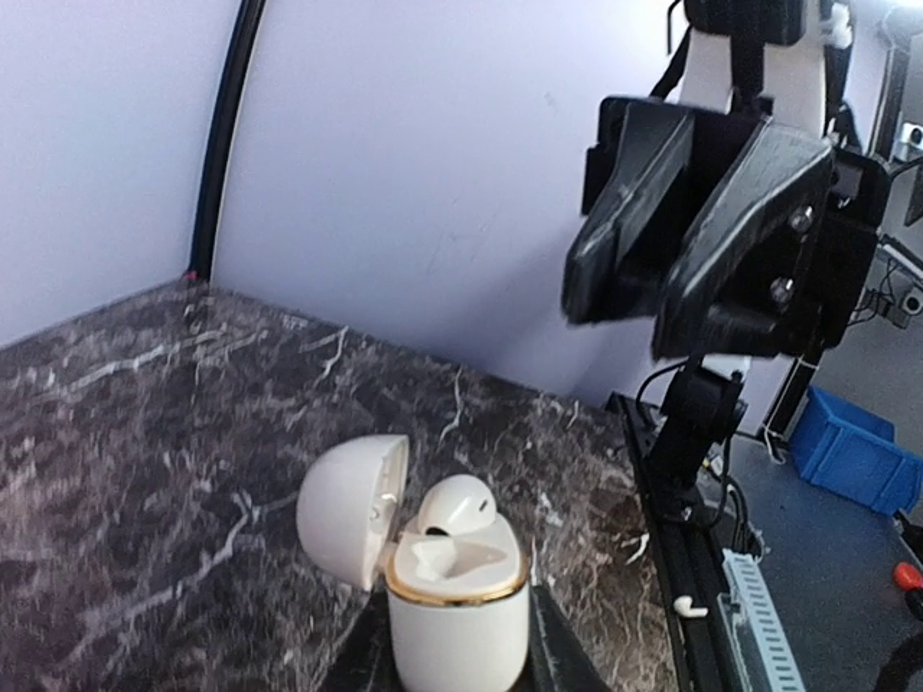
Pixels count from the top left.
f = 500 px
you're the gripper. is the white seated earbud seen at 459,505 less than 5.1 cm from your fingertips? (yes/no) yes
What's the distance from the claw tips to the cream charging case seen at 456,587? around 3.4 cm
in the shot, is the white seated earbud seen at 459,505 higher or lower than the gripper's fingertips higher
